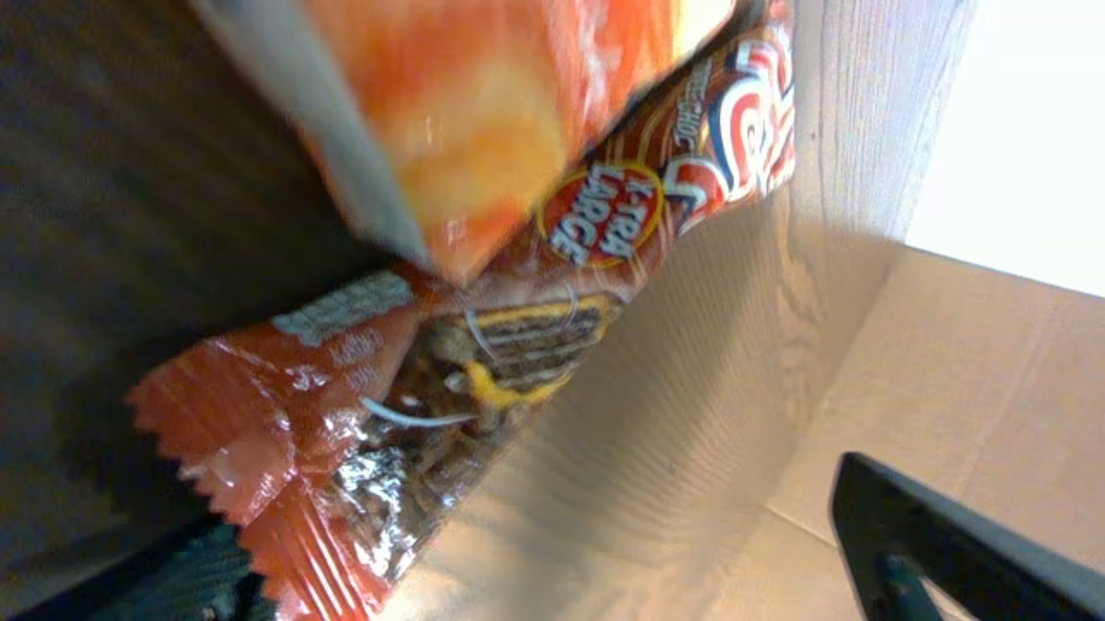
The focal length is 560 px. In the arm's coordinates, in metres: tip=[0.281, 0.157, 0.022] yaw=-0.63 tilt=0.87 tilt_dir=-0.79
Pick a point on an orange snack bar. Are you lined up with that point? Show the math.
Orange snack bar: at (335, 414)
Spot straight below the gripper: (411, 416)
Gap right in the picture ≈ -0.021 m
Gap up in the picture ≈ 0.024 m
Picture right, in the arm's axes = (cos(yaw), sin(yaw)) = (cos(-0.63), sin(-0.63)) = (0.808, -0.589)
Picture up, in the arm's axes = (-sin(yaw), cos(yaw)) = (0.589, 0.808)
Move = gap right * picture right + gap up * picture up = -0.021 * (0.808, -0.589) + 0.024 * (0.589, 0.808) = (-0.003, 0.032) m
Target = tip + move = (0.281, 0.157) + (-0.003, 0.032) = (0.278, 0.189) m
Length of the move = sqrt((-0.003)^2 + 0.032^2) = 0.032 m
Lined up (within 0.02 m)? 0.032 >= 0.02, so no
